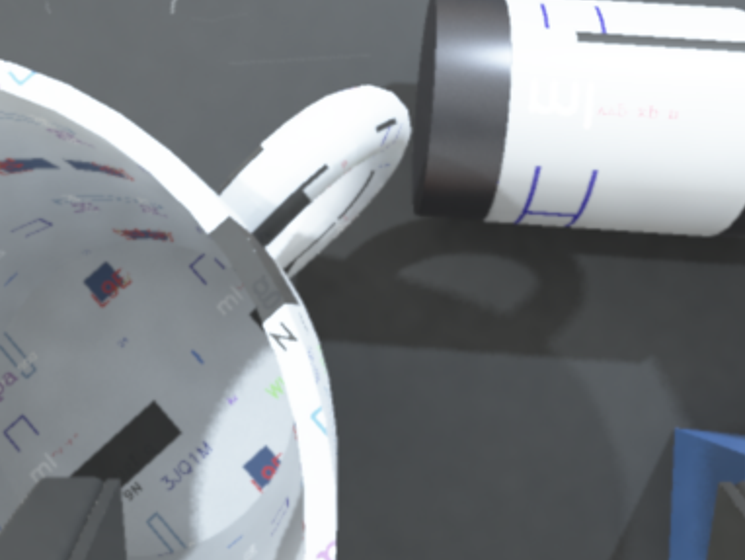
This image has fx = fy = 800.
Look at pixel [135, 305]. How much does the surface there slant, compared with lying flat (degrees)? Roughly 0°.
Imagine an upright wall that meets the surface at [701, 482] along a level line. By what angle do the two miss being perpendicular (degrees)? Roughly 90°.
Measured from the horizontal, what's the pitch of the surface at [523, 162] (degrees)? Roughly 38°.
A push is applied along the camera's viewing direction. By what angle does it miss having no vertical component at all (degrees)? Roughly 87°.
